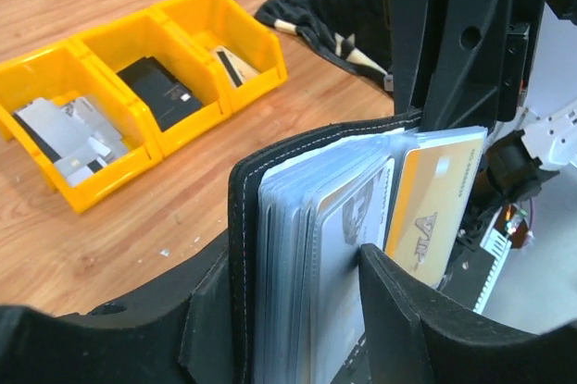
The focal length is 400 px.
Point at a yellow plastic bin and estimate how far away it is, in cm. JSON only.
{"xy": [51, 73], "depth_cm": 49.2}
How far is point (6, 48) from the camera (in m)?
0.541
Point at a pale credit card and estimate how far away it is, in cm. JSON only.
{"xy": [441, 166], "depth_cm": 17.6}
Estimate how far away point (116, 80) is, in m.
0.473
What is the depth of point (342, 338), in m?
0.148
